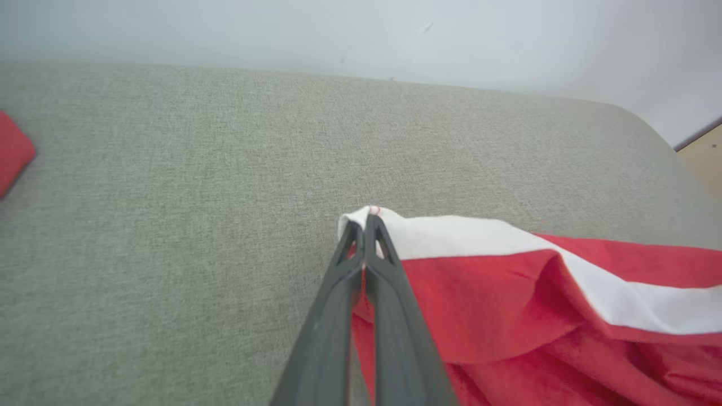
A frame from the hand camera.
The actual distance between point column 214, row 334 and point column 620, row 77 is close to 82.7 centimeters.
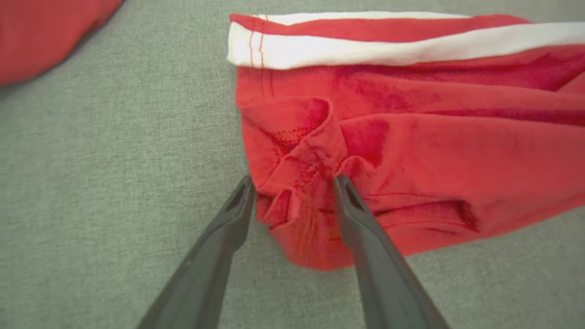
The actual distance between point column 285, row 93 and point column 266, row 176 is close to 4.3 centimeters.
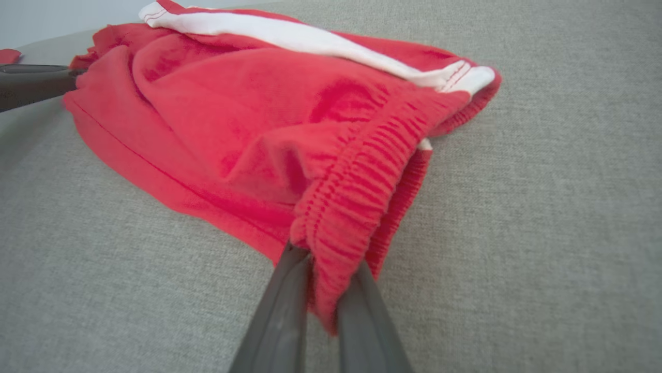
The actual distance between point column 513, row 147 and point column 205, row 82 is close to 14.9 centimeters.
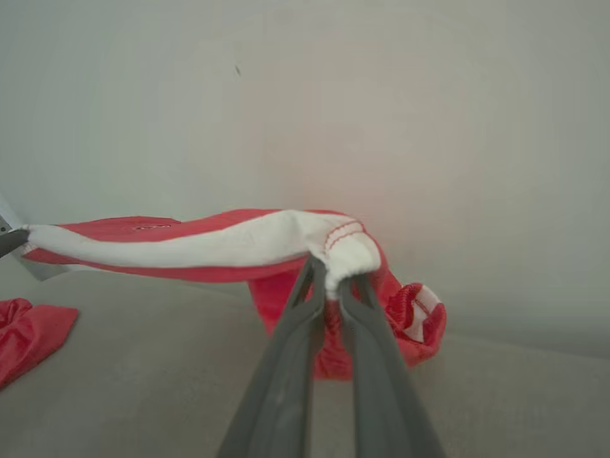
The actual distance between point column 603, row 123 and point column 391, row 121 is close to 17.5 centimeters.
